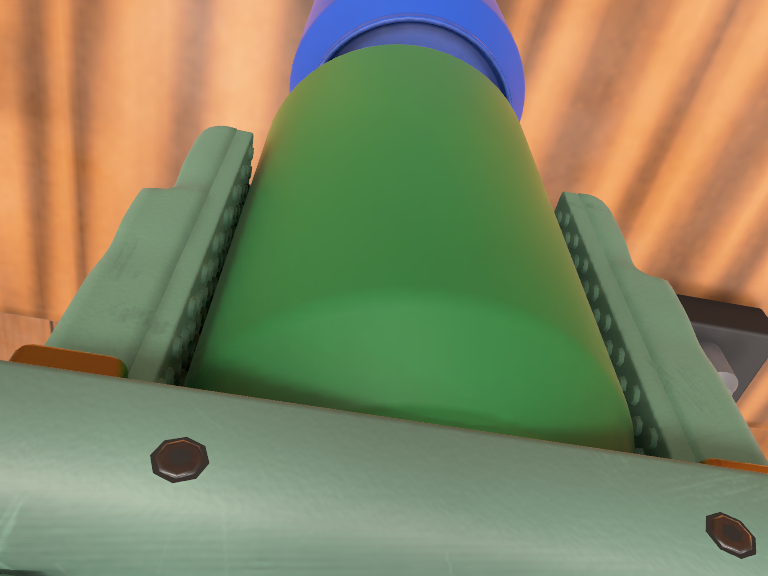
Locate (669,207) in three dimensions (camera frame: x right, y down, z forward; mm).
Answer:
(137, -39, 333)

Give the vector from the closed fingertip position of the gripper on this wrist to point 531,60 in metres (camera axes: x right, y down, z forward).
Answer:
(0.058, -0.077, 0.141)

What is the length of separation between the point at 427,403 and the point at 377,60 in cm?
9.5

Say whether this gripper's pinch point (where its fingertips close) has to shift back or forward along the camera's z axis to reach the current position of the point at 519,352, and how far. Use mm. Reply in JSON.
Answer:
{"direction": "back", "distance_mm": 72}

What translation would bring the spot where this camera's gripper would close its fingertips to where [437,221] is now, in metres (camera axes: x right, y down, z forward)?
(0.003, 0.010, -0.057)

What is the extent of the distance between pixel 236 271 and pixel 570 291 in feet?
0.16

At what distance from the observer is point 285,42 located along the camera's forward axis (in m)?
0.29

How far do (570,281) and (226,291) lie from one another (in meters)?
0.05

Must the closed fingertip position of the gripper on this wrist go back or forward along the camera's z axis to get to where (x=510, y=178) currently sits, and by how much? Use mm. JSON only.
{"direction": "back", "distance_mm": 36}

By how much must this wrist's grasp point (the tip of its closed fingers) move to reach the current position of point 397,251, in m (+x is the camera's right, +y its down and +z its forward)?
(-0.002, 0.014, -0.064)

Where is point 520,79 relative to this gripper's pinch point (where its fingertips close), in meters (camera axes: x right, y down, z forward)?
(0.033, -0.037, 0.036)

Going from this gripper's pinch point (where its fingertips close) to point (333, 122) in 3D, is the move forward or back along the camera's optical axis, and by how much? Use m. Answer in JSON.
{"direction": "back", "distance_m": 0.026}

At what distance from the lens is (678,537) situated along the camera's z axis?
0.06 meters

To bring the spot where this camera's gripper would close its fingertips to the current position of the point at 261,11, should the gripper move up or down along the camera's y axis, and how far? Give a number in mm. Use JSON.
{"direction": "up", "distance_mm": 93}

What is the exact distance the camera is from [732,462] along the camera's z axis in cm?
8.9

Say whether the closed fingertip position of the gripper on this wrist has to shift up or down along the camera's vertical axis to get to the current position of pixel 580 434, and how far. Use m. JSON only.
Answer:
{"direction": "down", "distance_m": 0.036}

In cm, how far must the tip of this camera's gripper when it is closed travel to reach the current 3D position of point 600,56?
18.2

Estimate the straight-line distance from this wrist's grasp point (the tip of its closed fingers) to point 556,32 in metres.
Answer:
0.17

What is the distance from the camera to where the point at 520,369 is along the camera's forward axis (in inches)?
3.11

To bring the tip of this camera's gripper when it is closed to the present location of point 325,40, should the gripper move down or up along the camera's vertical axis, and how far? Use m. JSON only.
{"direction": "up", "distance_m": 0.044}
